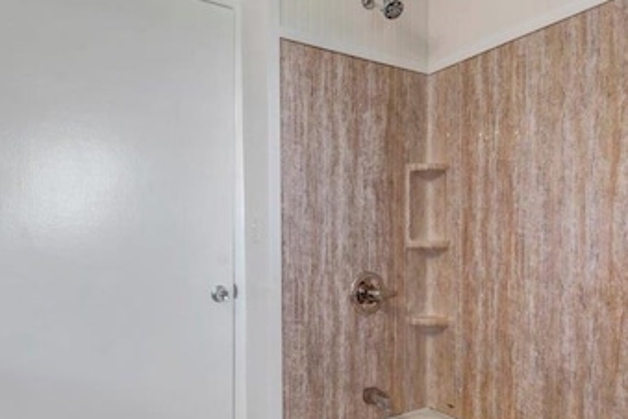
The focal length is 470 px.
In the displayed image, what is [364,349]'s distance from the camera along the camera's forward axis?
6.39 feet

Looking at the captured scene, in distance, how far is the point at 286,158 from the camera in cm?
185

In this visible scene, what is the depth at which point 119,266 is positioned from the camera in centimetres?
182

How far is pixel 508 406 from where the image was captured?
1.72 meters

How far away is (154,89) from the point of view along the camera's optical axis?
1927 millimetres

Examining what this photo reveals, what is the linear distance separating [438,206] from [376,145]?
40cm

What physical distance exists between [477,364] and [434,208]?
2.31 ft

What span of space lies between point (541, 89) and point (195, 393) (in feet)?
5.84

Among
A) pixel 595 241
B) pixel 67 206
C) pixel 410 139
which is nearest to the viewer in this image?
pixel 595 241

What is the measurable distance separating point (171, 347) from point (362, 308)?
780 millimetres

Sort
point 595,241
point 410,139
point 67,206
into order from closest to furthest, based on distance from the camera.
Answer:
point 595,241, point 67,206, point 410,139

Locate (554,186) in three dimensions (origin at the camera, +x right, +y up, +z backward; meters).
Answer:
(0.86, 0.08, -1.61)

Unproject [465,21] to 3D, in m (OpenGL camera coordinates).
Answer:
(0.66, 0.79, -2.04)

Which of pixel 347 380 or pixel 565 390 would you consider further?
pixel 347 380

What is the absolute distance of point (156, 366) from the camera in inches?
72.8

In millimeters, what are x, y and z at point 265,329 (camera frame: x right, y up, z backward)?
(-179, -473, -1825)

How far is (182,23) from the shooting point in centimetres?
200

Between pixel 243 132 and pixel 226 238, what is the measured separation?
45 cm

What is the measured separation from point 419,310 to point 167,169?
123 cm

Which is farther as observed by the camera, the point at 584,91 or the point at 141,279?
the point at 141,279

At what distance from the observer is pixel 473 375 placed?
188 centimetres

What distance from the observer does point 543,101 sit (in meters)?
1.67
